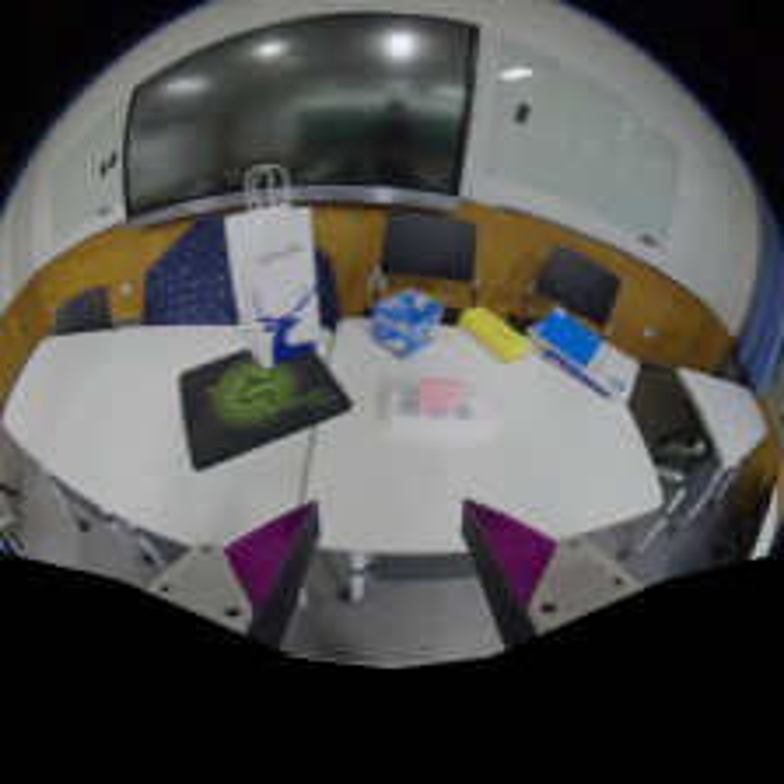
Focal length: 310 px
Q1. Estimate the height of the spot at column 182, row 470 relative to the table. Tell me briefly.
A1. Its height is 0.0 in.

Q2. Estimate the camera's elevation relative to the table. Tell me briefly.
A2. The camera is at 15.7 in.

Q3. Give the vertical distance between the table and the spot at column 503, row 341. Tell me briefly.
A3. It's 1.7 in up.

